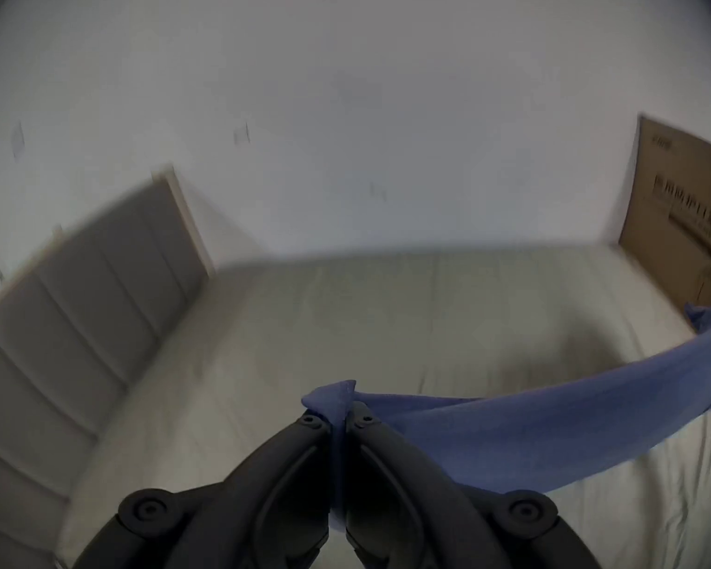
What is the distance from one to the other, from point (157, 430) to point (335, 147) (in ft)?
2.40

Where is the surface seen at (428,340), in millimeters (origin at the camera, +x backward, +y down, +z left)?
(-460, 101, -132)

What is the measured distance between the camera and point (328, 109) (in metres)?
0.55

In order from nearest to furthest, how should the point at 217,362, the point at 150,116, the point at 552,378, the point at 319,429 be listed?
the point at 319,429 → the point at 552,378 → the point at 217,362 → the point at 150,116

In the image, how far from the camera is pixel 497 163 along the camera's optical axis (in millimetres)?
590

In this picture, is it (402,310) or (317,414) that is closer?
(317,414)

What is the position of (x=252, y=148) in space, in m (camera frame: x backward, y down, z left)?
(-0.611, -0.364, 0.269)

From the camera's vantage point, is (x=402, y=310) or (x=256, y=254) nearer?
(x=402, y=310)

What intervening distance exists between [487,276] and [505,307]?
0.366ft

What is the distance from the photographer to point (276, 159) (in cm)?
62.8

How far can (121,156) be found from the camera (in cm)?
58.6

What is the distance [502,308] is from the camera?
497mm

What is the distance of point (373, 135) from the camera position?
0.58 meters

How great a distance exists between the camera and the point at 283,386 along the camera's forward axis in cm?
41.2

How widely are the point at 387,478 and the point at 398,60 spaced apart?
27.79 inches

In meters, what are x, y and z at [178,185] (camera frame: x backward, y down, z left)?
(-0.655, -0.311, 0.539)

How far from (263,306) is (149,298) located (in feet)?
1.00

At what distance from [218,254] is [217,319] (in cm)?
32.8

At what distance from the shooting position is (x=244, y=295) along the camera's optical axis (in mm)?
649

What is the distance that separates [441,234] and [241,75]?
0.69 metres

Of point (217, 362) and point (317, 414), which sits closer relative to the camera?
point (317, 414)

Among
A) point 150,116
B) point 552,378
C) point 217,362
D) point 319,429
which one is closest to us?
point 319,429

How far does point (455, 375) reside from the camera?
0.39 m
